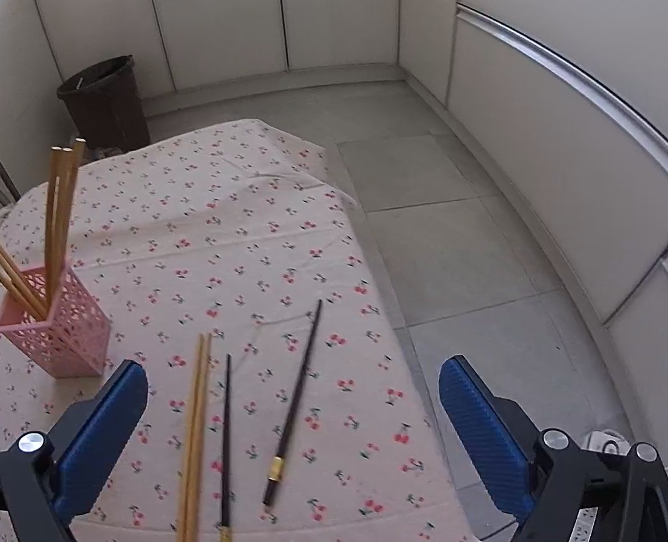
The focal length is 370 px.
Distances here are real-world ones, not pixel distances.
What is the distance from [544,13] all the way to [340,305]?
633mm

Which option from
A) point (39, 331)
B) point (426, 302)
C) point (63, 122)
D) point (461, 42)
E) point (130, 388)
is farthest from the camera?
point (63, 122)

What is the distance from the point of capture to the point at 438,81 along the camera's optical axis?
3.141 feet

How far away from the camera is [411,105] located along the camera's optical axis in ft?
3.78

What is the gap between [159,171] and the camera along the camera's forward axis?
1.639ft

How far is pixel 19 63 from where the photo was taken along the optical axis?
647 mm

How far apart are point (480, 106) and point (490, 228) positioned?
0.990 ft

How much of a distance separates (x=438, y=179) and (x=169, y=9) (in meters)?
0.96

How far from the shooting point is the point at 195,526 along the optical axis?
227mm

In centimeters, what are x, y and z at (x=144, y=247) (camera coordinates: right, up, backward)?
(-23.0, 2.8, -41.2)

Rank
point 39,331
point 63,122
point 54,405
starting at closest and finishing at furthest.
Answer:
1. point 39,331
2. point 54,405
3. point 63,122

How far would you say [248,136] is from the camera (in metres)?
0.55

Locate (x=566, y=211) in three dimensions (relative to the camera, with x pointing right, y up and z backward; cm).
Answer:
(44.1, 10.7, -59.5)

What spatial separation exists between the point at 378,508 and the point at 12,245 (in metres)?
0.61

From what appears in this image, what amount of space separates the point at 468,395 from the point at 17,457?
112 mm

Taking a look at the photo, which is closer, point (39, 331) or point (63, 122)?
point (39, 331)

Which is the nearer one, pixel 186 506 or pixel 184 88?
pixel 186 506

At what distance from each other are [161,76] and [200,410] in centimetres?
117.8

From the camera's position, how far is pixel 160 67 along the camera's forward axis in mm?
1008

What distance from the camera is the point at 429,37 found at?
91.6cm

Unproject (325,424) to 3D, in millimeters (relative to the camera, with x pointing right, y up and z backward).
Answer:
(-5, -126, -289)

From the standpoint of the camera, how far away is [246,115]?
1126 mm

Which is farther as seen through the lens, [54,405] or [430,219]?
[430,219]
